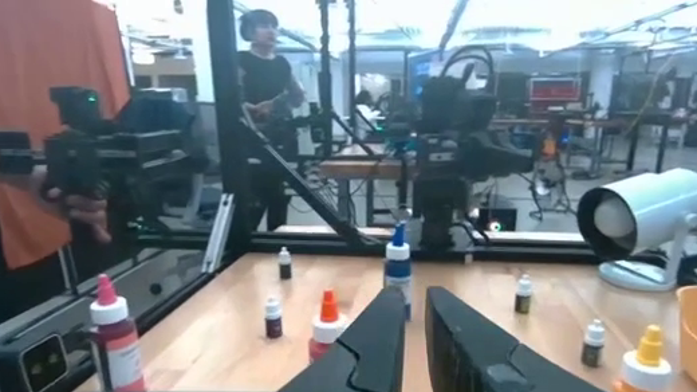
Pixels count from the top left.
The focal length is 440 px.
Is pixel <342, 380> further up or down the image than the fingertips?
down
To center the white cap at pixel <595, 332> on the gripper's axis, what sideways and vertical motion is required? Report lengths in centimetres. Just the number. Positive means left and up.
-21.0, -18.7
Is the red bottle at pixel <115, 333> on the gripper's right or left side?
left
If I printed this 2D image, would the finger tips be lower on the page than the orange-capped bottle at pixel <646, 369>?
no
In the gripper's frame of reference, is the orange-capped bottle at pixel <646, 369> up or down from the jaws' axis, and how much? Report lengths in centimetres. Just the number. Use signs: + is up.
-12.0
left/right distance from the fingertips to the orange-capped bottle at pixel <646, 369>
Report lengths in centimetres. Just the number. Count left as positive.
-16.1
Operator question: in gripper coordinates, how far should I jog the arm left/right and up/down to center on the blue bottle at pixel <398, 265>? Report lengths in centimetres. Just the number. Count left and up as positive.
-1.6, -15.9
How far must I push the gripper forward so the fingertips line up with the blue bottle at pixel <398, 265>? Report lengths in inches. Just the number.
14.9
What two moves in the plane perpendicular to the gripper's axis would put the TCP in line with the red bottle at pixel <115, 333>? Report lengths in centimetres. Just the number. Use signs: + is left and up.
23.3, -15.1
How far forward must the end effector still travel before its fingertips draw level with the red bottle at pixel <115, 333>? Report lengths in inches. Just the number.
8.7
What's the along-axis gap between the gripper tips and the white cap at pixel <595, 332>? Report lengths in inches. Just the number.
10.9
